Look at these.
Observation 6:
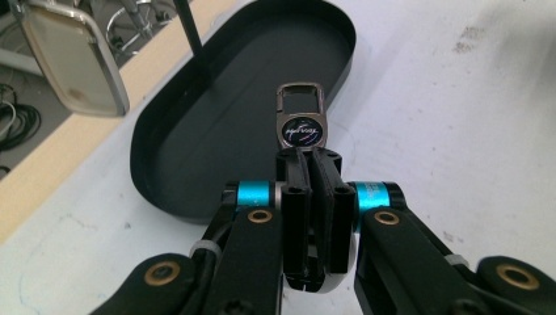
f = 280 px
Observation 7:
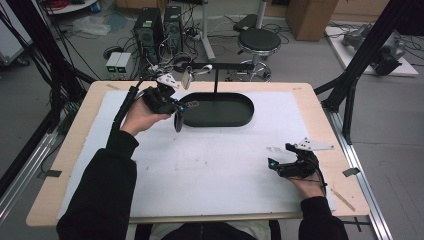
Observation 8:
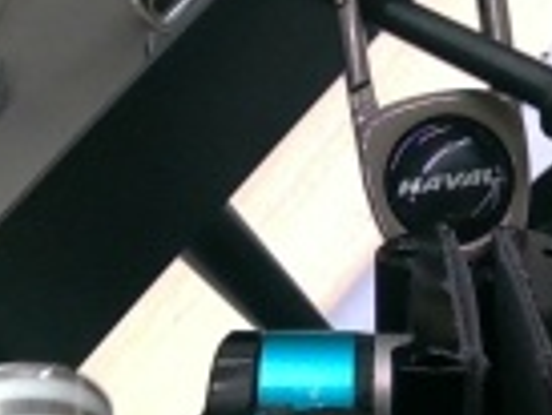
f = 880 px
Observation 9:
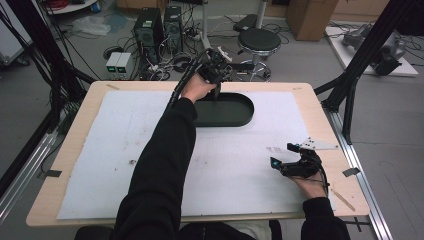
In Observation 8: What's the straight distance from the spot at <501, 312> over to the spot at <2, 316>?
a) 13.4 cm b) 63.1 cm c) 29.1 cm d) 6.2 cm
d)
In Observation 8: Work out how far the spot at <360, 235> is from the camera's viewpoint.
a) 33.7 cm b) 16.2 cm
a)
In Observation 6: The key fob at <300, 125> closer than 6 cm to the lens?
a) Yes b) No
b)
